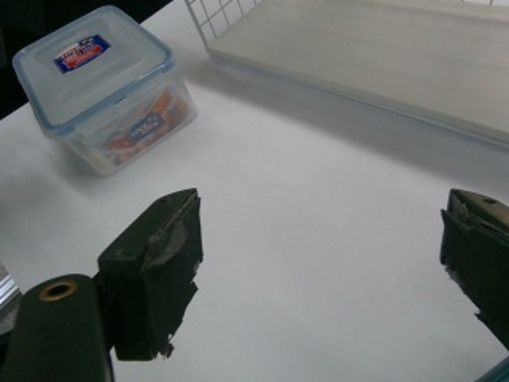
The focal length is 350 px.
Input: Does the square container located at (94, 78) measure less than 3 inches from side to side? True or false?
Output: false
Input: Depth estimate for the square container located at (94, 78), please. Report lengths in inches.
Output: The camera's distance to the square container located at (94, 78) comes out to 11.8 inches.
